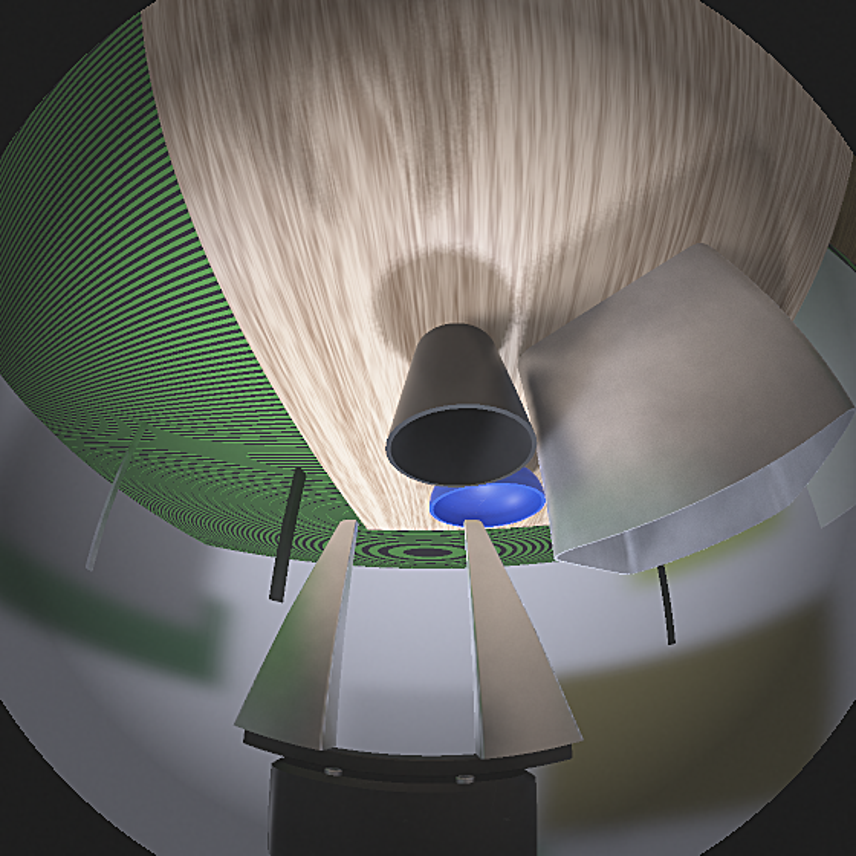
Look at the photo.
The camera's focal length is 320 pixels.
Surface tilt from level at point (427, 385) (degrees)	81
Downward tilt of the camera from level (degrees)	37
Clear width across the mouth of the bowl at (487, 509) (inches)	5.0
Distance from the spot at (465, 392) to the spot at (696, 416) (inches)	4.8
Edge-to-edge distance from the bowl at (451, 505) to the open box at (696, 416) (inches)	2.2
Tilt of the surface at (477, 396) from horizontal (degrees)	82
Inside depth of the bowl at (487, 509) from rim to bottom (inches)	2.0
